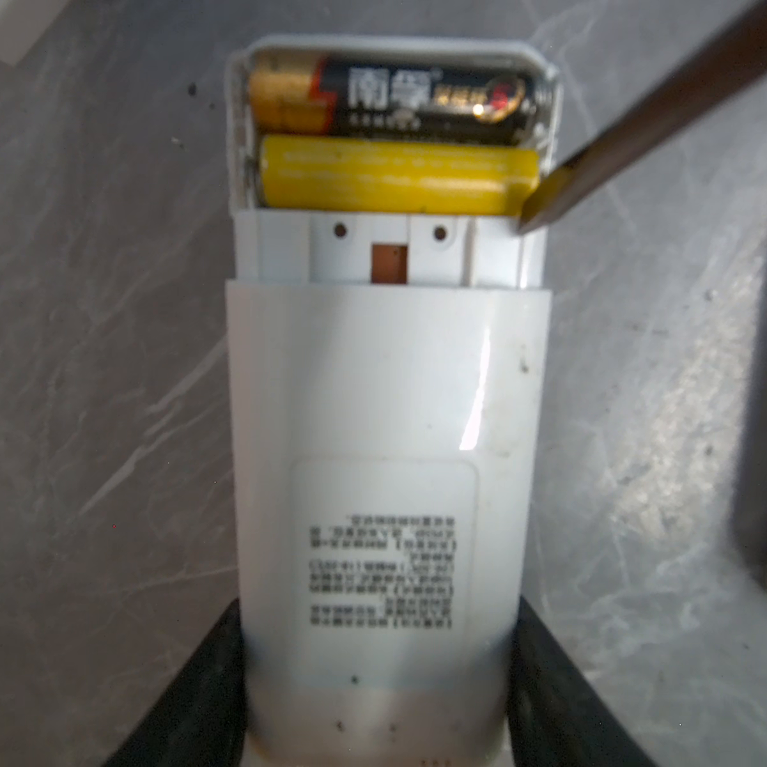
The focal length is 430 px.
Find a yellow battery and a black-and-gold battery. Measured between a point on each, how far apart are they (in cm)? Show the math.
Yellow battery: pixel (318, 174), depth ≈ 6.7 cm
Black-and-gold battery: pixel (314, 94), depth ≈ 6.5 cm
Gap in the image plane ≈ 1.0 cm
Depth gap = 6.7 - 6.5 = 0.2 cm
Distance = √(gap in the image plane² + depth gap²) = √(1.0² + 0.2²) = 1.0 cm
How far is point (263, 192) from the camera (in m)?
0.070
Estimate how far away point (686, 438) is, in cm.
8.0
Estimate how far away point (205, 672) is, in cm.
7.2
